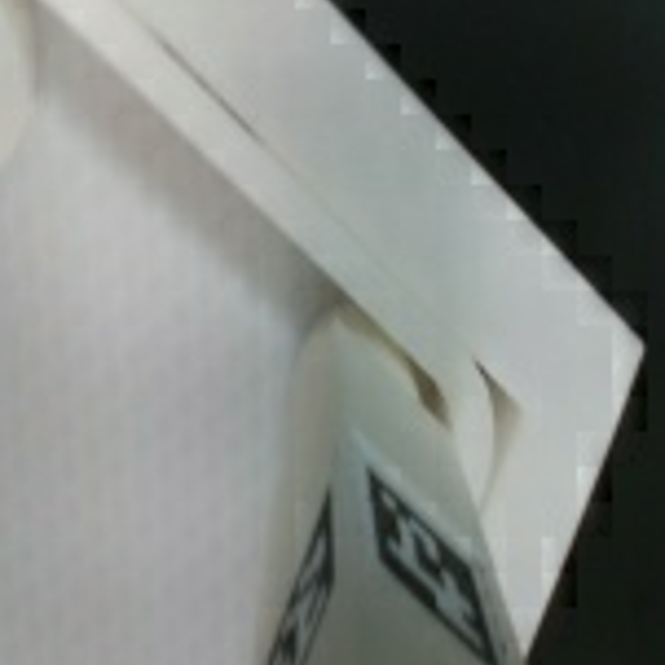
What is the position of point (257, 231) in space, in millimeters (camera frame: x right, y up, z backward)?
(-18, 14, -174)

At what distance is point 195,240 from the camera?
0.570ft

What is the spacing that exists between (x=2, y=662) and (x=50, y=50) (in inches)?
3.59

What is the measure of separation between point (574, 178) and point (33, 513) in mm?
146

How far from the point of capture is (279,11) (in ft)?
0.462

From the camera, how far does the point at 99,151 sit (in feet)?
0.559

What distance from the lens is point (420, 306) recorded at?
5.92 inches

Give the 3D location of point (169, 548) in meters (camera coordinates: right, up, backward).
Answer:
(-0.043, -0.032, -0.185)

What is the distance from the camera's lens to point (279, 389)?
0.589 ft

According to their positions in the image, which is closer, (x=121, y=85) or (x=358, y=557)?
(x=358, y=557)

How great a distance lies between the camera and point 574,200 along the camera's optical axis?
0.175m

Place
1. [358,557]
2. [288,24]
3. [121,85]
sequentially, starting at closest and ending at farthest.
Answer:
[358,557]
[288,24]
[121,85]

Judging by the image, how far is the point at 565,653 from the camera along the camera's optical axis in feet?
0.632

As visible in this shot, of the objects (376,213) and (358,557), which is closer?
(358,557)

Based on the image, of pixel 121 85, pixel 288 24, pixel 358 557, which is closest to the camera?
pixel 358 557

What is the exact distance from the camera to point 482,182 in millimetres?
147

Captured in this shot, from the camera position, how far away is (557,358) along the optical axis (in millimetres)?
152

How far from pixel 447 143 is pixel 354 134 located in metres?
0.019

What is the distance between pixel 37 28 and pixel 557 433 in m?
0.129

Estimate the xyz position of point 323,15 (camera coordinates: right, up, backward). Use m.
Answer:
(-0.002, 0.036, -0.141)

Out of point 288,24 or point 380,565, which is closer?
point 380,565

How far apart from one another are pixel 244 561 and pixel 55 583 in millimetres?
49

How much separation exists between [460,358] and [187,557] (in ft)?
0.264
